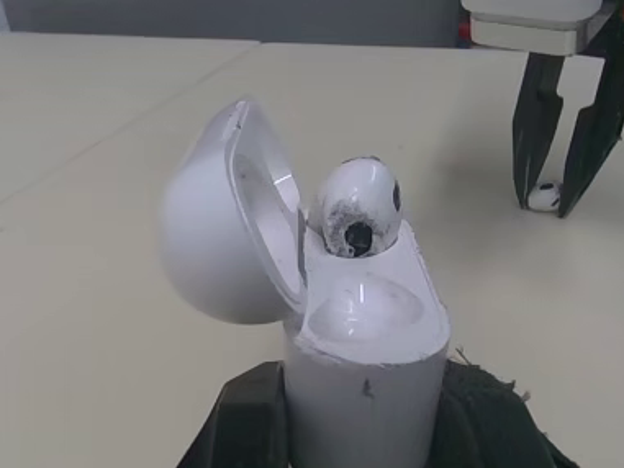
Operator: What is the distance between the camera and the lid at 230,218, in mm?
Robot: 72 mm.
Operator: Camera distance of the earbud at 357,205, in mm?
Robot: 85 mm.
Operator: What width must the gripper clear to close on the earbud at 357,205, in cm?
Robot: 1.1 cm.
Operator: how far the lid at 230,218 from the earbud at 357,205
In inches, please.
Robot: 0.8 in.
